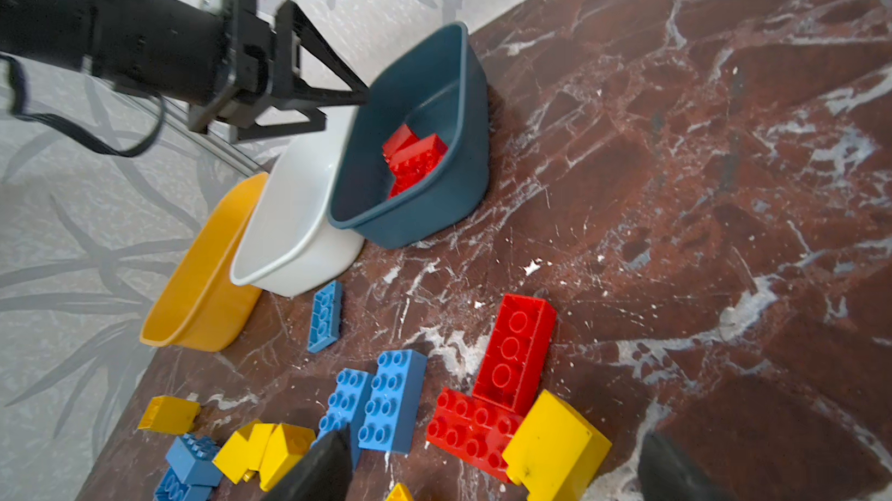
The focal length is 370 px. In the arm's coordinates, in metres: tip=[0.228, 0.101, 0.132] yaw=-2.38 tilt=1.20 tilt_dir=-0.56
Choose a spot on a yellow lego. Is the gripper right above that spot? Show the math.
Yellow lego: pixel (555, 451)
Where the gripper would land: (626, 492)
Error right in the image ≈ -0.022 m
Error up in the image ≈ 0.014 m
Image right, in the arm's axes = (cos(yaw), sin(yaw)) = (cos(-2.38), sin(-2.38)) = (-0.724, -0.690)
Image up, in the arm's axes = (-sin(yaw), cos(yaw)) = (0.690, -0.724)
Move = error right × image right + error up × image up = -0.022 × (-0.724, -0.690) + 0.014 × (0.690, -0.724) = (0.026, 0.005) m
New position = tip + move = (0.228, 0.101) + (0.026, 0.005) = (0.254, 0.106) m
Distance to move = √(0.026² + 0.005²) = 0.026 m
Lined up (within 0.02 m)? 0.026 ≥ 0.02, so no
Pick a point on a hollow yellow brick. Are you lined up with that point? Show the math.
Hollow yellow brick: pixel (232, 458)
Where the gripper would land: (626, 492)
Error right in the image ≈ -0.329 m
Error up in the image ≈ 0.040 m
Image right, in the arm's axes = (cos(yaw), sin(yaw)) = (cos(-2.38), sin(-2.38)) = (-0.724, -0.690)
Image up, in the arm's axes = (-sin(yaw), cos(yaw)) = (0.690, -0.724)
Move = error right × image right + error up × image up = -0.329 × (-0.724, -0.690) + 0.040 × (0.690, -0.724) = (0.266, 0.198) m
New position = tip + move = (0.228, 0.101) + (0.266, 0.198) = (0.494, 0.299) m
Distance to move = √(0.266² + 0.198²) = 0.332 m
Lined up (within 0.02 m)? 0.332 ≥ 0.02, so no
